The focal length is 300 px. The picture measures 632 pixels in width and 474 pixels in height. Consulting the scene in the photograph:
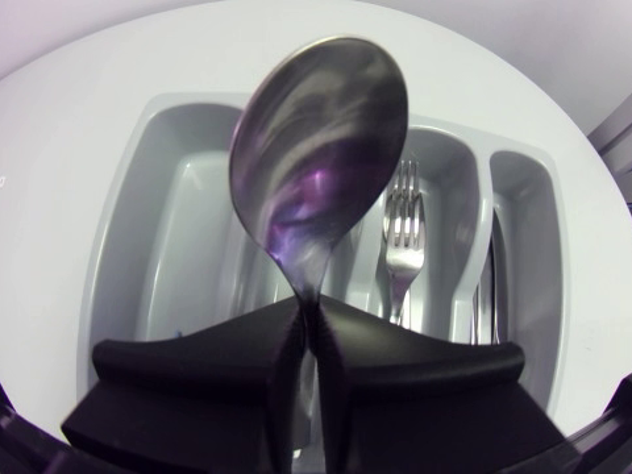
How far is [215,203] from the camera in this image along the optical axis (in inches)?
7.96

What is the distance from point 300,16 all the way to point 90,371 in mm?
380

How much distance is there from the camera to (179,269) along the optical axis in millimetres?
188

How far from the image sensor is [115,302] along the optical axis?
148mm

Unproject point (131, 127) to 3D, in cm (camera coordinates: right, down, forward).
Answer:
(-17.1, -10.0, 22.5)

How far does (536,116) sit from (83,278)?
0.460 meters

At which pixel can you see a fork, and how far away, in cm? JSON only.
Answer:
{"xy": [402, 250], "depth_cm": 17.0}

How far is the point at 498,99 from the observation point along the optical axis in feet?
0.801

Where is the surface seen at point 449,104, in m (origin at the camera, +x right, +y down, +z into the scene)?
(0.124, -0.120, 0.237)

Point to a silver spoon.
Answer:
(319, 145)

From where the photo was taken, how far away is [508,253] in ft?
0.612

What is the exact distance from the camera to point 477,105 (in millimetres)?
239

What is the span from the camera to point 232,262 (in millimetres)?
137

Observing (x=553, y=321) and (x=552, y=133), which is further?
(x=552, y=133)

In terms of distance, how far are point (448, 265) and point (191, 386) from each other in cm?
16.2

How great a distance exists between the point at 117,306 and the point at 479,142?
24.2cm

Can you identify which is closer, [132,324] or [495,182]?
[132,324]

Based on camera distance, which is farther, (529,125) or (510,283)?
(529,125)

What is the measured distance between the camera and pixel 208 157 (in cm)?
20.8
